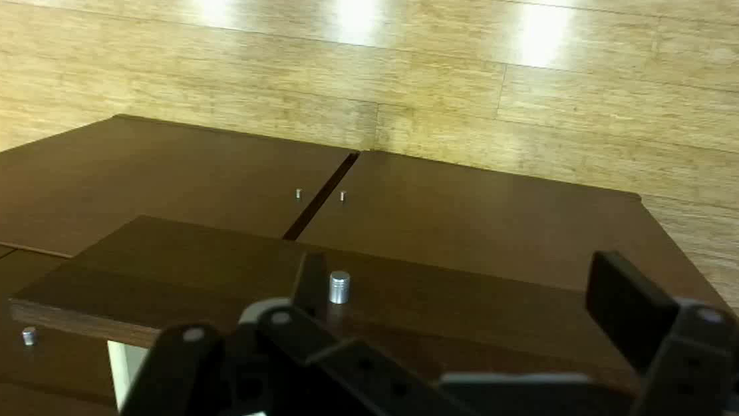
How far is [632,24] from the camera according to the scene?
1.12 m

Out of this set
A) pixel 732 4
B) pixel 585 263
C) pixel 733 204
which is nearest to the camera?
pixel 585 263

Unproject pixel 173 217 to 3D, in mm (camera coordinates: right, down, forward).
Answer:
(-345, 18, 855)

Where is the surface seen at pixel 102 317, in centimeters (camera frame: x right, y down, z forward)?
(-14.1, 5.8, 25.6)

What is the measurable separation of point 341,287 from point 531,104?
1.07m

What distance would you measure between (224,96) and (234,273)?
115.9cm

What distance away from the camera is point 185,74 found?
4.462ft

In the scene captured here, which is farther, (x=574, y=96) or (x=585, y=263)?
(x=574, y=96)

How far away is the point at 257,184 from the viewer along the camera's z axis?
3.410 feet

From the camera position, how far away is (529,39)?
45.96 inches

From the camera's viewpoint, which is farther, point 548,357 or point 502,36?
point 502,36

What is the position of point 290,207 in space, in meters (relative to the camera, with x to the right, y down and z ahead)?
(-0.154, -0.001, 0.947)

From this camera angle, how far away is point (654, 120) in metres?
1.18

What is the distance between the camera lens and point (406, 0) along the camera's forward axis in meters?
1.19

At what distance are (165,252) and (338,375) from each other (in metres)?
0.27

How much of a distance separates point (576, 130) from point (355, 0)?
2.082 ft

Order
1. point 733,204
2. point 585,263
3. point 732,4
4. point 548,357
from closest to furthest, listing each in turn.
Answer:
point 548,357, point 585,263, point 732,4, point 733,204

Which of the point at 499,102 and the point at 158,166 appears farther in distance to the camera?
the point at 499,102

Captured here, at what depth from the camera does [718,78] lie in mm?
1126

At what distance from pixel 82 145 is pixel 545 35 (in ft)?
3.70

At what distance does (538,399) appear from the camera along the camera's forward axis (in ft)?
0.31

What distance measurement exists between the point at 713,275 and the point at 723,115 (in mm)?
428

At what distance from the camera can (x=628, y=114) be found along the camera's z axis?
1190 millimetres
